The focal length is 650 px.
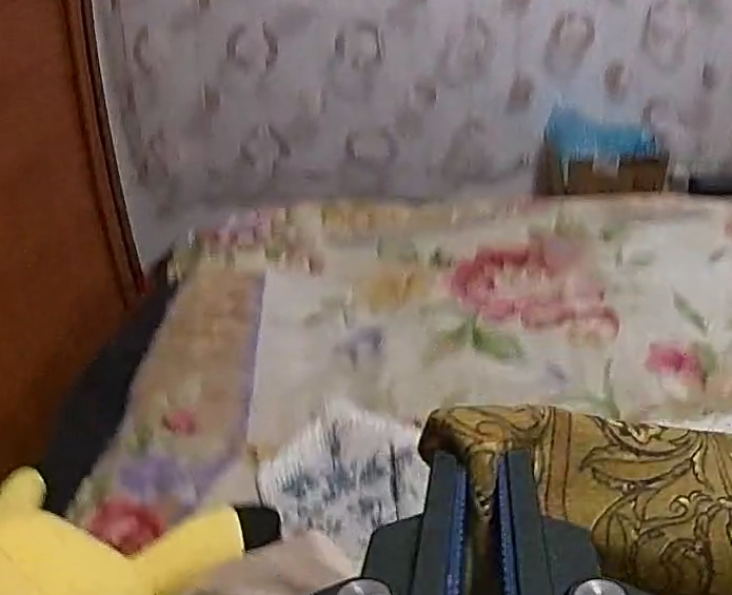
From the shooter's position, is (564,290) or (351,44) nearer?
(564,290)

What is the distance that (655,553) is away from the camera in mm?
113

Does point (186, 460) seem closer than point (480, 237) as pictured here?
Yes

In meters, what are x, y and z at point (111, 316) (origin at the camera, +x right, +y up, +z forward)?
(-0.429, -0.030, 1.027)

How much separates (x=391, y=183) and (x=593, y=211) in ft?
2.700

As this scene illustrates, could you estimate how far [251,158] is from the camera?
195.0cm

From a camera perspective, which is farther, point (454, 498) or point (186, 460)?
point (186, 460)

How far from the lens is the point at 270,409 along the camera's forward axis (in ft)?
2.589

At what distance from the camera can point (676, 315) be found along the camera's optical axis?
0.918 metres

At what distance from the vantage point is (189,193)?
79.14 inches

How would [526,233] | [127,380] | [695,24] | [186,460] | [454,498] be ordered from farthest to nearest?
[695,24] > [526,233] > [127,380] > [186,460] > [454,498]

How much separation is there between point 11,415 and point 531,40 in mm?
1658

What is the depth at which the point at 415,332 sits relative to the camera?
0.950 meters

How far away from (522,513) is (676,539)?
45mm

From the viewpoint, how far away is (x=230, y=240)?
3.950 ft

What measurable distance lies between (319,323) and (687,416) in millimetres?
540

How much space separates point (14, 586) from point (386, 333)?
0.683 m

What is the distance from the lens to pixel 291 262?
3.761ft

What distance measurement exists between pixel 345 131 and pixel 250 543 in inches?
61.11

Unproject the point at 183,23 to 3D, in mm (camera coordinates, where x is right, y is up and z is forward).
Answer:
(-565, 796, 1753)

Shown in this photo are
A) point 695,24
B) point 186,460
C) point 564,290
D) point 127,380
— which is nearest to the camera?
point 186,460

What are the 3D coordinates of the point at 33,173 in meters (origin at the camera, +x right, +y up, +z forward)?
(-0.467, 0.167, 0.804)

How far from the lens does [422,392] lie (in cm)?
82.5
